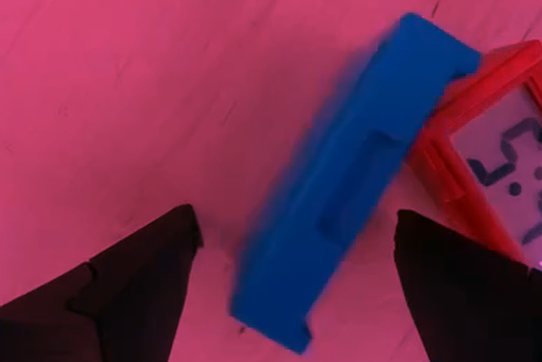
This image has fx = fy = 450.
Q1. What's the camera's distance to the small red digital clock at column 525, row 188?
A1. 98 millimetres

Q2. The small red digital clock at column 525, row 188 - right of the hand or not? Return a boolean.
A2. true

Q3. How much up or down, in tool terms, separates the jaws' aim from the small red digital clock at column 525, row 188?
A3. 14 millimetres up

